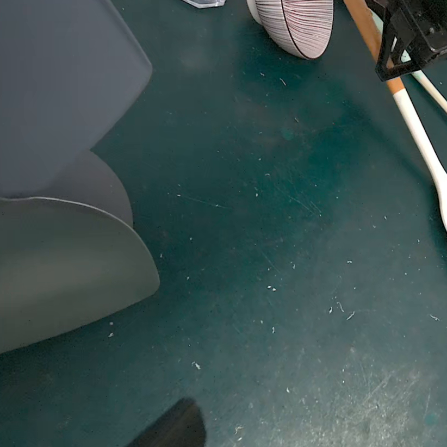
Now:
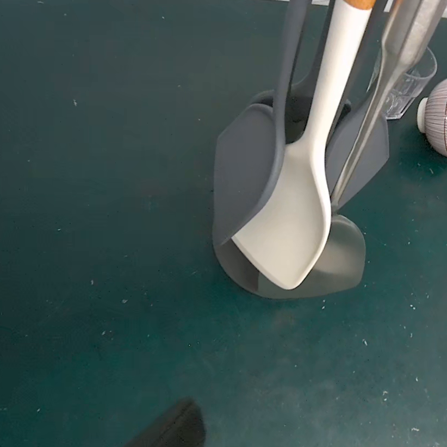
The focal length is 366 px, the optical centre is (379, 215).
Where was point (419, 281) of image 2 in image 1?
[278, 248]
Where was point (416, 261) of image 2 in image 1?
[271, 220]
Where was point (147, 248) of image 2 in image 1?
out of view
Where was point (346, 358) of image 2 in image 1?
[166, 401]
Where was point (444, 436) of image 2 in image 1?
out of view
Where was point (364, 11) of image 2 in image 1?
out of view
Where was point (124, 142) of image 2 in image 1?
out of view
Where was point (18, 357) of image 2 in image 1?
out of view
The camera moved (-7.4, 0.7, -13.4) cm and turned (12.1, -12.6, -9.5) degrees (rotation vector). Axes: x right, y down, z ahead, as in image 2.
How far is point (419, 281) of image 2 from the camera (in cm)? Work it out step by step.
Same point in image 1: (278, 248)
Lens distortion: small
Corrected for the turn = (278, 248) rotated by (-12.1, 12.6, 9.5) degrees = (348, 315)
Parallax in x = 348 - 419 = -71 px
Pixels from centre = 348 - 379 = -31 px
Depth = (focal length * move right - pixels from centre * move ahead) / parallax = (366 * (-7.4) - (-31) * (-13.4)) / (-71) = (-2708.4 - 415.4) / (-71) = -3123.8 / (-71) = 44.0 cm
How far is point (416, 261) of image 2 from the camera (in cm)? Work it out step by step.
Same point in image 1: (271, 220)
Lens distortion: small
Corrected for the turn = (271, 220) rotated by (-12.1, 12.6, 9.5) degrees = (347, 286)
Parallax in x = 347 - 416 = -69 px
Pixels from centre = 347 - 379 = -32 px
Depth = (focal length * move right - pixels from centre * move ahead) / parallax = (366 * (-7.4) - (-32) * (-13.4)) / (-69) = (-2708.4 - 428.8) / (-69) = -3137.2 / (-69) = 45.5 cm
